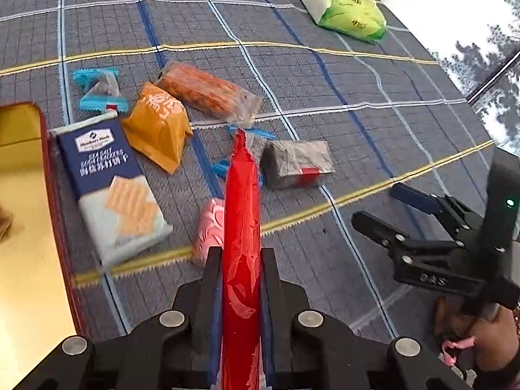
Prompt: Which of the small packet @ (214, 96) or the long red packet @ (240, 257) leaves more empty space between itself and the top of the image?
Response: the long red packet

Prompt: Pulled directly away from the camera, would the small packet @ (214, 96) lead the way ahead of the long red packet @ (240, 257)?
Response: yes

